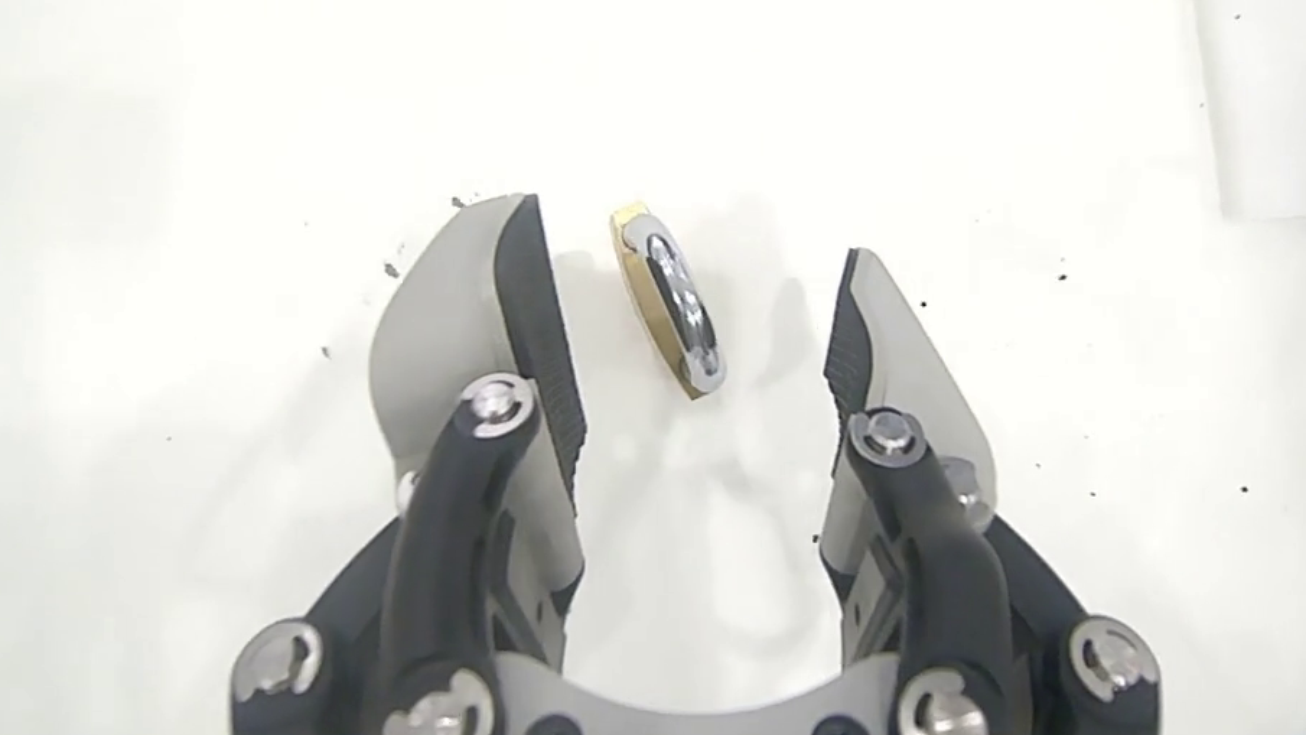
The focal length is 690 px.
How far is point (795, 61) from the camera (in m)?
0.190
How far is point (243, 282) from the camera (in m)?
0.169
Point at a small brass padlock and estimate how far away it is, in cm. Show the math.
Location: (665, 303)
Edge pixels: (628, 207), (707, 393)
Span in pixels = sqrt((707 - 628)**2 + (393 - 207)**2) = 202 px
Actual span ~ 4.8 cm
Distance from the camera = focal length * actual span / span in pixels = 690 * 4.8 / 202 = 16.4 cm
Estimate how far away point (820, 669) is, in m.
0.193
